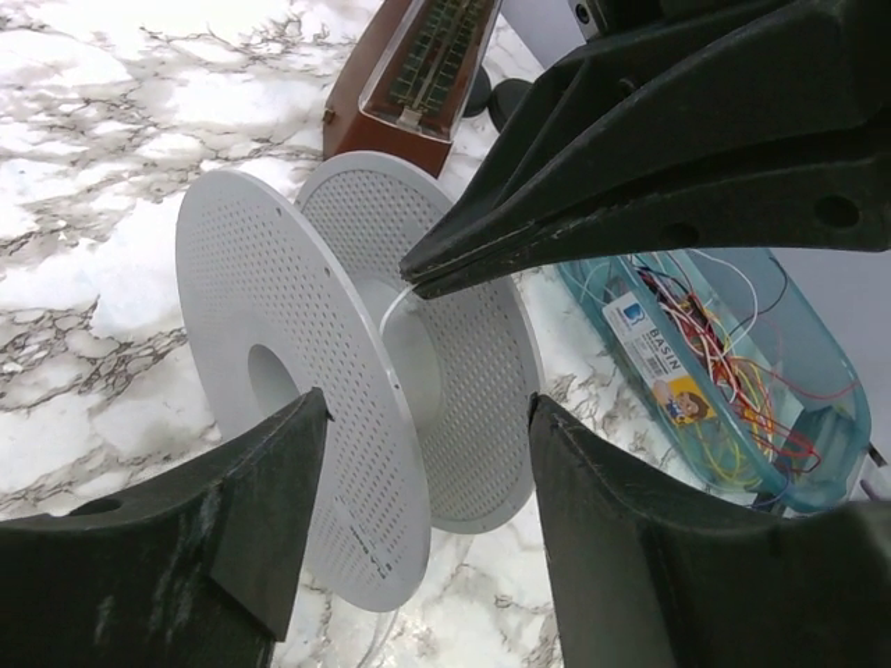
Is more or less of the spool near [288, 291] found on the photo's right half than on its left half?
less
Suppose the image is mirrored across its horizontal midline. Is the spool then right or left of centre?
left
